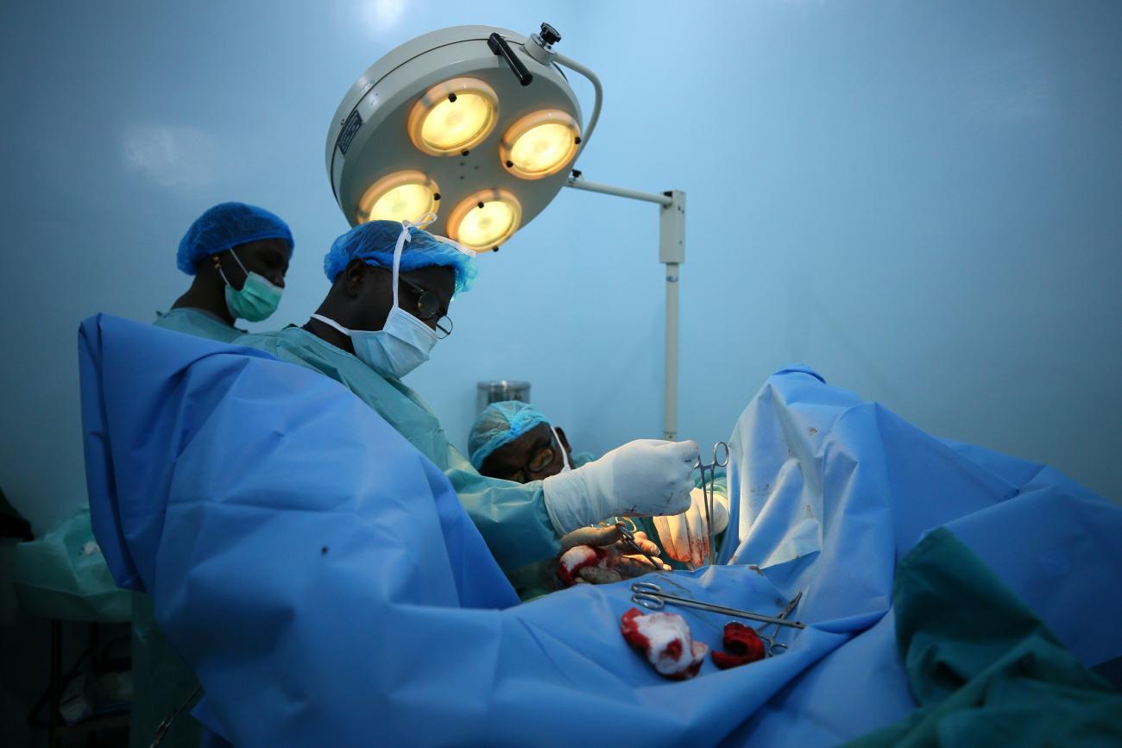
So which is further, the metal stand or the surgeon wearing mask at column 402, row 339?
the metal stand

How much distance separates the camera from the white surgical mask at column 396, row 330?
117.9 centimeters

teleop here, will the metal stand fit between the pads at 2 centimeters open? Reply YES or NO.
NO

